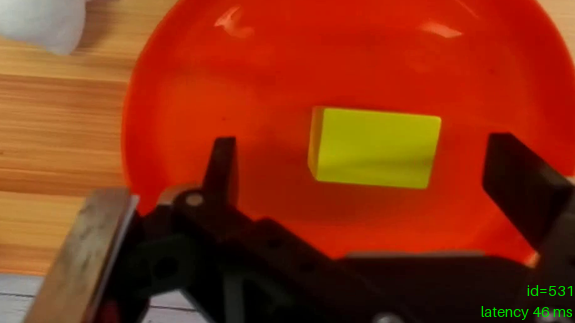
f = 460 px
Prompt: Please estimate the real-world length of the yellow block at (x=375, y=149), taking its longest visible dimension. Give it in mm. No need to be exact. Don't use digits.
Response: Fifty-six millimetres

